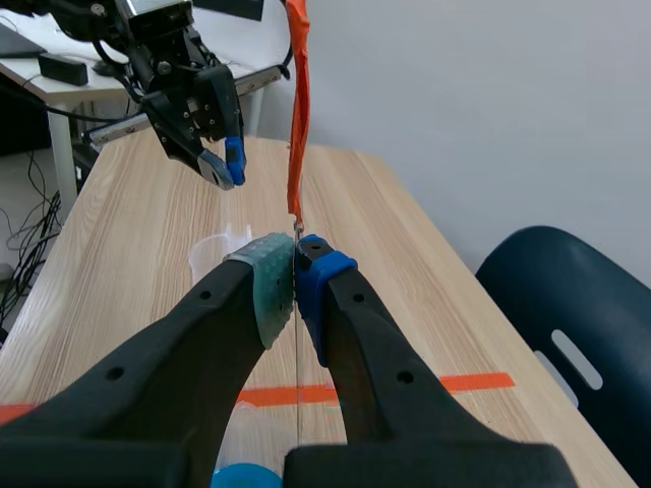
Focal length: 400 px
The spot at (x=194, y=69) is 26.7 centimetres above the table.
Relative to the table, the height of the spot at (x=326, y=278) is 28.5 centimetres.
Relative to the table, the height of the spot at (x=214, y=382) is 27.0 centimetres.
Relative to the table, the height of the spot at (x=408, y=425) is 29.6 centimetres.
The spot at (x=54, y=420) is 28.8 centimetres above the table.
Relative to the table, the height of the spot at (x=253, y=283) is 28.0 centimetres.
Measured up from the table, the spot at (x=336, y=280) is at 28.6 centimetres.
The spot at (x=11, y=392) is 0.0 centimetres above the table.
